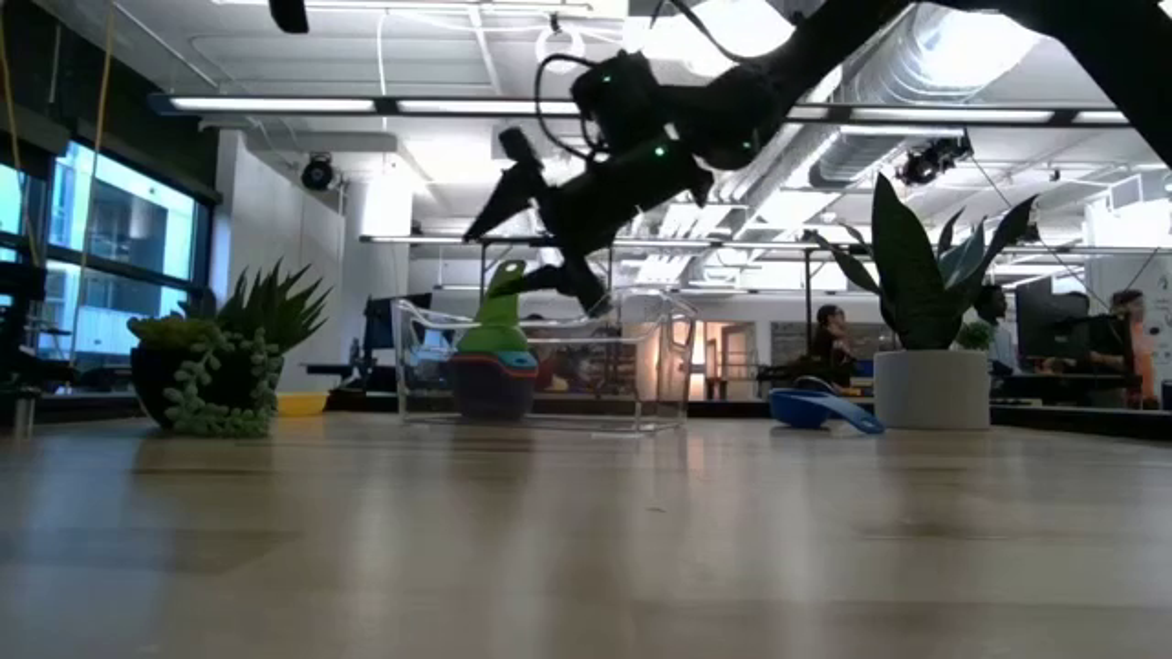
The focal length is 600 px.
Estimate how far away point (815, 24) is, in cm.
47.3
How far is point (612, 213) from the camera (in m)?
0.506
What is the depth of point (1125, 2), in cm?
40.4
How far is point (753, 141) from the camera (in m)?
0.491
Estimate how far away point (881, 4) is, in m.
0.458
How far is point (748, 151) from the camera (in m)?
0.497
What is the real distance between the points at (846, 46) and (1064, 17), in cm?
14.4
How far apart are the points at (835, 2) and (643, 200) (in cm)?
21.2
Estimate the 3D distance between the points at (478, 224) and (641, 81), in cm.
19.3
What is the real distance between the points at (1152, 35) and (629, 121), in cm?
36.0
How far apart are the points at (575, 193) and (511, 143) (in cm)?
7.3
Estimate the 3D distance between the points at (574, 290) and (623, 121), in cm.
15.0
